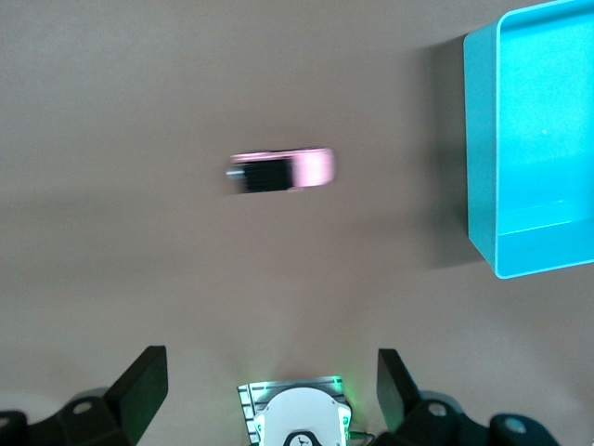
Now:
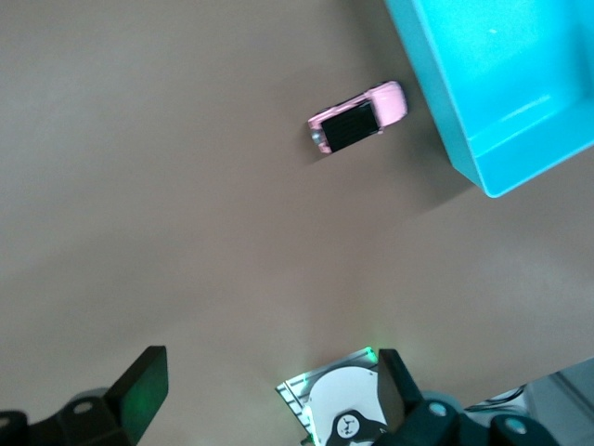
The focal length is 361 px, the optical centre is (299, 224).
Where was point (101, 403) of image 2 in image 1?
on the gripper
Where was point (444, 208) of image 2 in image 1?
[450, 270]
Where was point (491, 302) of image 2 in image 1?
[461, 369]
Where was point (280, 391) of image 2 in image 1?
[240, 391]
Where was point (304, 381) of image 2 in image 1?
[265, 389]
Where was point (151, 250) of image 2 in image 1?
[175, 218]
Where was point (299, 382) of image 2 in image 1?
[260, 388]
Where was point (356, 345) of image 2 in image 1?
[329, 370]
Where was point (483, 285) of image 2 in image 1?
[459, 352]
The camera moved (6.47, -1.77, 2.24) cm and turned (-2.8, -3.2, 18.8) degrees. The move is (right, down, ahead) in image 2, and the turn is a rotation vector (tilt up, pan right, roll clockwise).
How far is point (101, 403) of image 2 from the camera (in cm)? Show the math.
Same point in image 1: it moves with the camera, so can't triangulate
Depth ≈ 10.9 cm
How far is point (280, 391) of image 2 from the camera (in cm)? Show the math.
Same point in image 1: (240, 391)
Lens distortion: small
With the camera's turn undone = (240, 391) rotated by (2.8, 3.2, -18.8) degrees = (314, 376)
Shift in x = 314 - 280 = 34 px
Pixels from centre = 314 - 299 = 15 px
Depth = (focal length * move right - pixels from centre * move ahead) / shift = (361 * 6.47 - 15 * 2.24) / 34 = (2335.67 - 33.6) / 34 = 2302.07 / 34 = 67.7 cm
